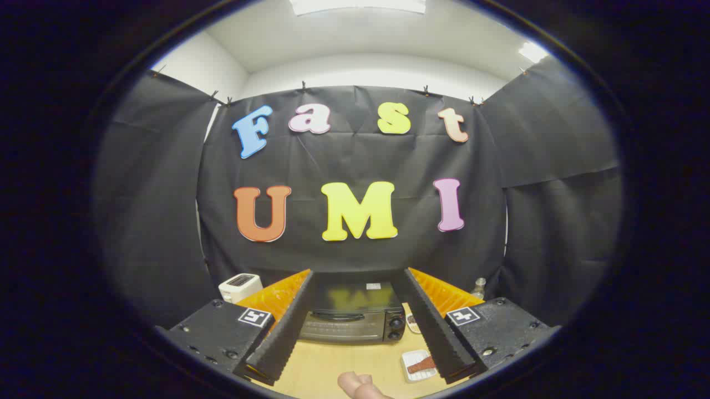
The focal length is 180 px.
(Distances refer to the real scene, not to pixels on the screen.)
Operator: Distance from pixel (214, 219) to pixel (391, 72)? No need to be exact.
Robot: 157 cm
Operator: Work out how far the black toaster oven at pixel (350, 313) is from the camera's viewpoint. No need to be exact.
Robot: 52 cm
Operator: depth check: the small bottle at pixel (478, 288) vs pixel (449, 272), which is farther
Robot: pixel (449, 272)
Operator: am i right that pixel (391, 72) is further from camera than pixel (214, 219)
Answer yes or no.
Robot: yes
Operator: What is the Euclidean distance between pixel (304, 159) and the small bottle at pixel (478, 288)? No need to be exact.
Robot: 111 cm
Operator: What's the distance from my viewpoint to pixel (304, 159)? No need to be exact.
Robot: 83 cm
Operator: Where along the depth axis is pixel (413, 153), counting from the camera? No need to be exact.
Robot: 88 cm
Operator: 32 cm — is pixel (250, 183) closer than that to the camera? Answer yes or no.
Robot: no
